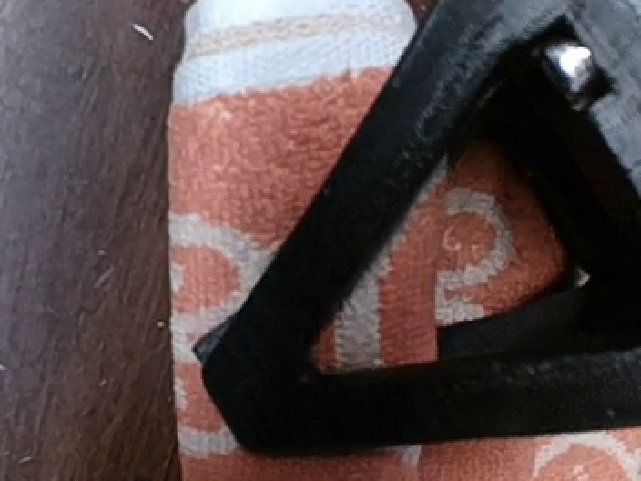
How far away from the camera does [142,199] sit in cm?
10.4

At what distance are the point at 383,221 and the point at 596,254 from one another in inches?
1.83

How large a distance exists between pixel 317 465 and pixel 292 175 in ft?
0.136

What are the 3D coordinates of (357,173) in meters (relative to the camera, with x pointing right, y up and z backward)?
(0.004, 0.008, -0.074)

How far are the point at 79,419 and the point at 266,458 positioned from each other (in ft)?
0.126

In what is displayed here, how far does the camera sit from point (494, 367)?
0.229 ft

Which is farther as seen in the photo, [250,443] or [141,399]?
[141,399]

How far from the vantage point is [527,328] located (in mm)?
96

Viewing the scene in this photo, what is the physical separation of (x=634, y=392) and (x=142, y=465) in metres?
0.084

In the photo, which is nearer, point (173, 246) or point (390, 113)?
point (390, 113)

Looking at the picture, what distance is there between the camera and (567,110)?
64mm

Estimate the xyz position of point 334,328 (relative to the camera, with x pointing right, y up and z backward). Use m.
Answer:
(0.002, -0.012, -0.082)

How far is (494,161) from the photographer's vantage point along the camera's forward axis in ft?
0.358

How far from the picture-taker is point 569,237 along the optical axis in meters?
0.105

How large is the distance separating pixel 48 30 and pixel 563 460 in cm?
13.5

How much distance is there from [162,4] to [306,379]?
71 millimetres

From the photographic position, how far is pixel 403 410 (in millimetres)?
75

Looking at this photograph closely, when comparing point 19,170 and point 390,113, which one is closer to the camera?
point 390,113

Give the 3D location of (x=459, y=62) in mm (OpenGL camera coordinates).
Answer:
(16, 19, -65)

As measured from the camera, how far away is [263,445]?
83 millimetres

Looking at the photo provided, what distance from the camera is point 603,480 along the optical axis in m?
0.127
